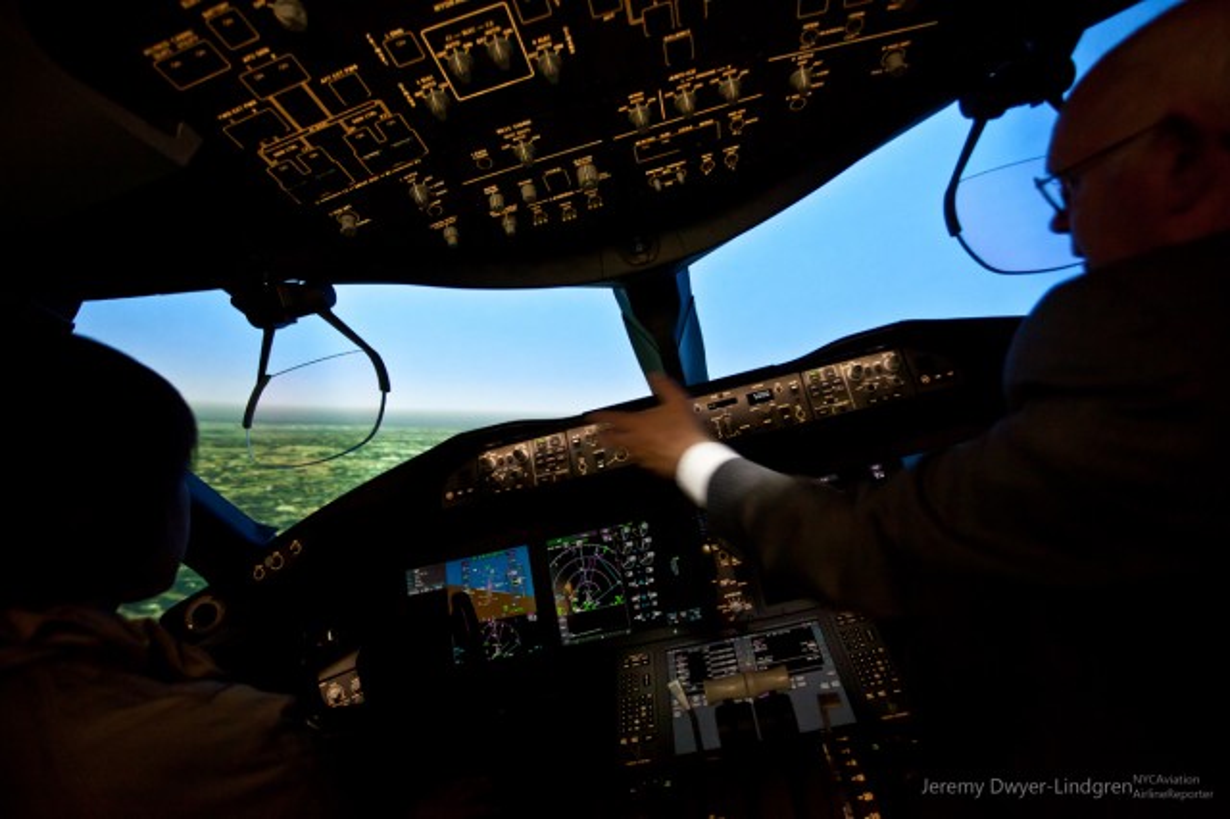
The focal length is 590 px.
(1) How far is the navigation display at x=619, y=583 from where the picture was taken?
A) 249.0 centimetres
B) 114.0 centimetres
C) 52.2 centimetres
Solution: B) 114.0 centimetres
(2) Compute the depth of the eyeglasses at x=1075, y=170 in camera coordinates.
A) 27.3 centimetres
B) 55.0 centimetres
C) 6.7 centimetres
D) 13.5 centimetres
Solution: B) 55.0 centimetres
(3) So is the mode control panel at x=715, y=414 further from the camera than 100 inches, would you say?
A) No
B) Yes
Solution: A) No
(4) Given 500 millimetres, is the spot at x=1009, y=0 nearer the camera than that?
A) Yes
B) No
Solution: B) No
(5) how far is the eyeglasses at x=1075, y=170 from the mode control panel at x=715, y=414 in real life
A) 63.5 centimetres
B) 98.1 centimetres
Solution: A) 63.5 centimetres
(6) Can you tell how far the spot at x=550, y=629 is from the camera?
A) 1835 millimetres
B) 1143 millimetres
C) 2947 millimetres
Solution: B) 1143 millimetres
